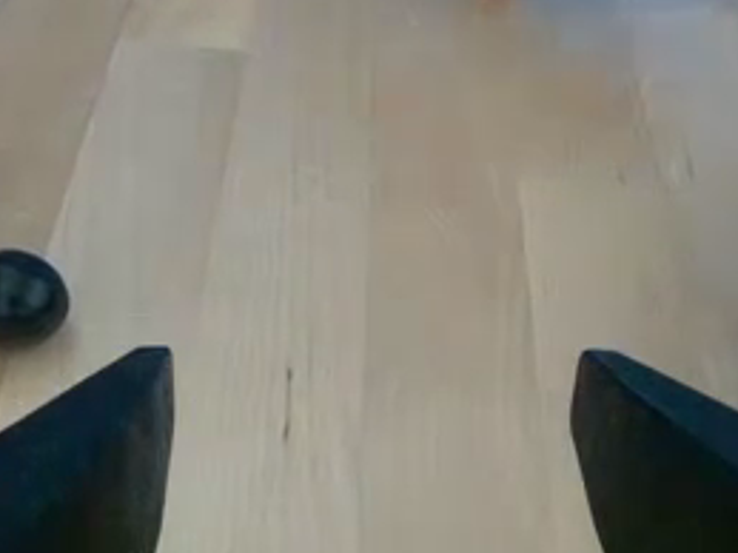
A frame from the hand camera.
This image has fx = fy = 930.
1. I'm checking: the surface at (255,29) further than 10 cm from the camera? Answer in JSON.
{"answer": true}
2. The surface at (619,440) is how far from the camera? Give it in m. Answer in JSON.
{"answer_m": 0.095}
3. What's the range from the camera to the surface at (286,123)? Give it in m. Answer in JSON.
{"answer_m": 0.301}
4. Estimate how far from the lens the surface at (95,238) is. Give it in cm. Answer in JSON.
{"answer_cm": 26.3}
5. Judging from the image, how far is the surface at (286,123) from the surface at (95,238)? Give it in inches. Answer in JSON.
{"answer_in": 3.0}
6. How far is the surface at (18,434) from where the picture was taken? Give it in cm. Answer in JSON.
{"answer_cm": 7.9}
